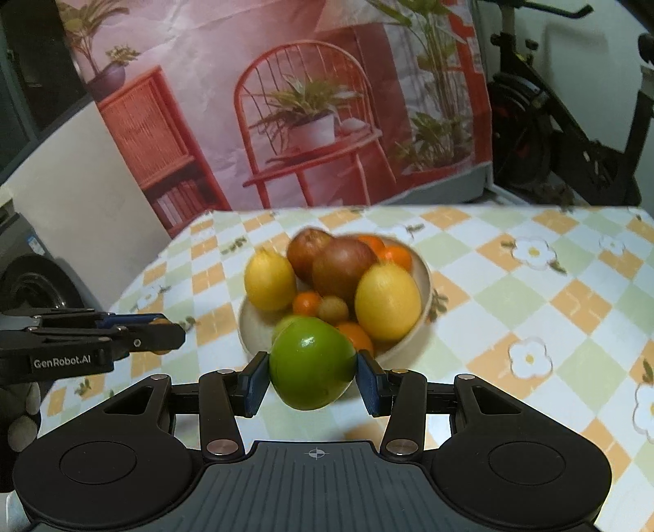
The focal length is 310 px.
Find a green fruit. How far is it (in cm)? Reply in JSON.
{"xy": [311, 364], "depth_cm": 12.3}
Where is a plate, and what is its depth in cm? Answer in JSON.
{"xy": [421, 323], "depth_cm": 23.8}
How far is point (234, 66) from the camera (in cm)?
65.0
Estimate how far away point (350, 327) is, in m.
0.247
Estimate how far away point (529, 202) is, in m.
1.022
